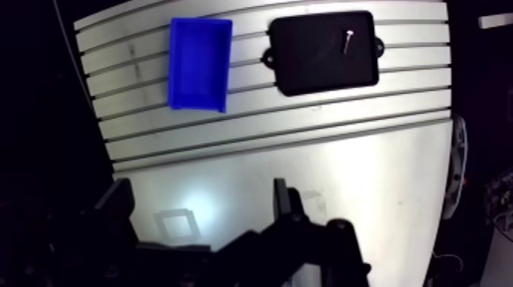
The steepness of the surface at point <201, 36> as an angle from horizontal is 4 degrees.
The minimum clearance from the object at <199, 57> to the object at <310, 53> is 6.7 centimeters.
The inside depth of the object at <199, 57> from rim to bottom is 7.0 centimeters.
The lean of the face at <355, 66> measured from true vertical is 89 degrees.
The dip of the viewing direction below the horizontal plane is 71 degrees.
